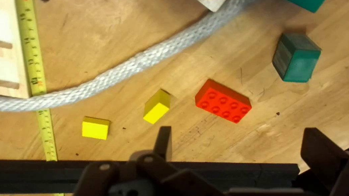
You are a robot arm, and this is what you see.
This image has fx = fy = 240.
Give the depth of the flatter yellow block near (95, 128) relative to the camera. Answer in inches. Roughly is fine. The flatter yellow block near (95, 128) has a depth from the camera of 13 in.
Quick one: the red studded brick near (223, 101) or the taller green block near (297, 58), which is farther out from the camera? From the camera's viewpoint, the farther of the taller green block near (297, 58) and the red studded brick near (223, 101) is the red studded brick.
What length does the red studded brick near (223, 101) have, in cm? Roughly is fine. The object referred to as the red studded brick near (223, 101) is roughly 7 cm long.
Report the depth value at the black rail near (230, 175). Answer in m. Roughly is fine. The distance between the lens and the black rail near (230, 175) is 0.40 m.
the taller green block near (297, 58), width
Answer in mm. The taller green block near (297, 58) measures 46 mm across.
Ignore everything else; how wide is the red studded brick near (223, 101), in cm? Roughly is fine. A grasp on the red studded brick near (223, 101) requires a jaw opening of about 4 cm.
